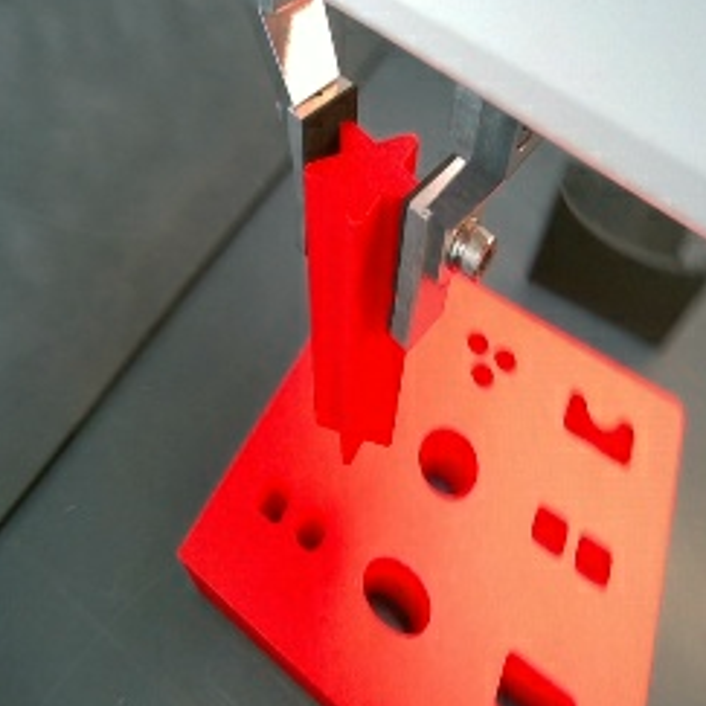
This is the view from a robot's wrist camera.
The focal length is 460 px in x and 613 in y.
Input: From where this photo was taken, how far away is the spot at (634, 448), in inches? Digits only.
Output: 11.3
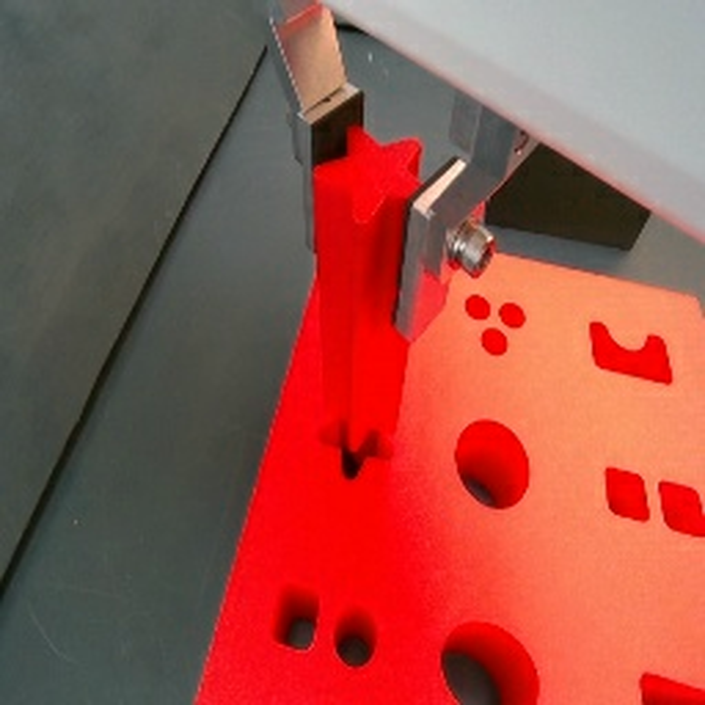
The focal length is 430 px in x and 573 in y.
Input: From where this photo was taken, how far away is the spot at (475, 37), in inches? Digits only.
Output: 2.8
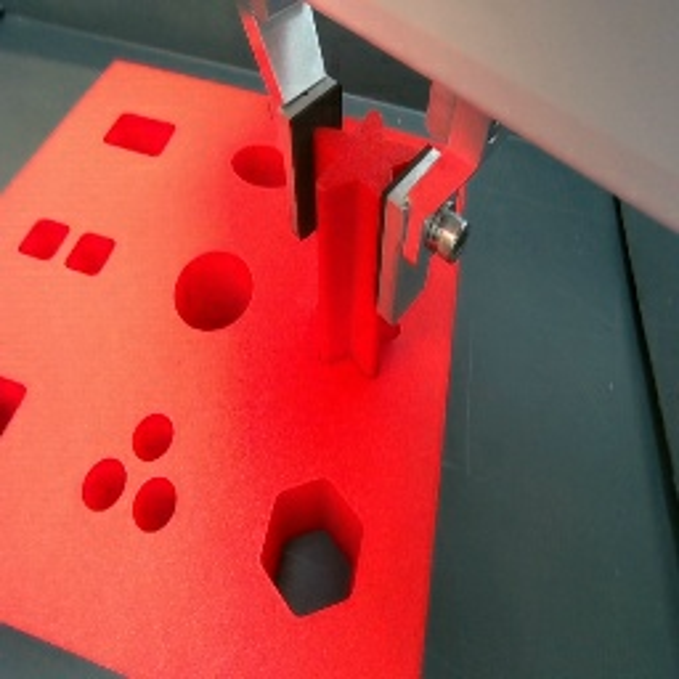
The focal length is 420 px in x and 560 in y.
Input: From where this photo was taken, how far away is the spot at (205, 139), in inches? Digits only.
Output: 9.3
